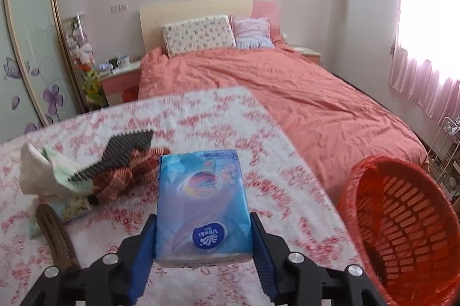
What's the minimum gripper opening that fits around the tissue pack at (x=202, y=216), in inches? 1.9 in wide.
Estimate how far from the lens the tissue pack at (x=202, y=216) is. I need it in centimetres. 10.7 cm.
